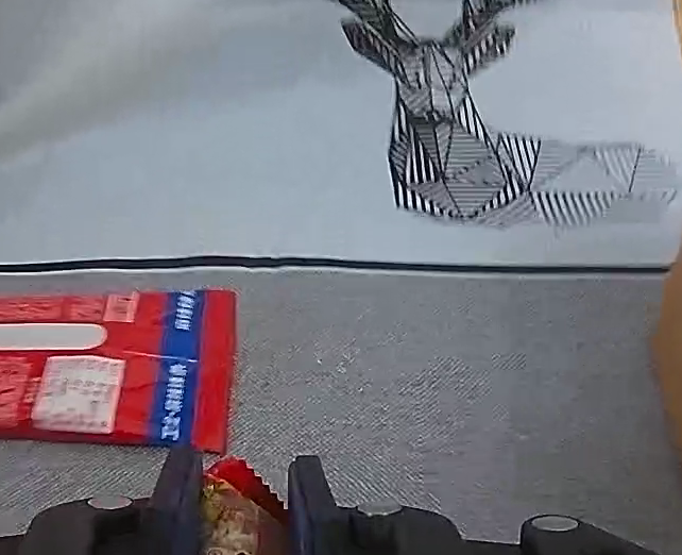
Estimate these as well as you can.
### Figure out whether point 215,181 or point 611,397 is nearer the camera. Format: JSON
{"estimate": "point 611,397"}

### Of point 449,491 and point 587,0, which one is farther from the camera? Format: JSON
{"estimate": "point 587,0"}

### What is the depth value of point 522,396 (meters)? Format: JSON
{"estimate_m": 0.225}

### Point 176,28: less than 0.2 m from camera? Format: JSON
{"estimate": false}

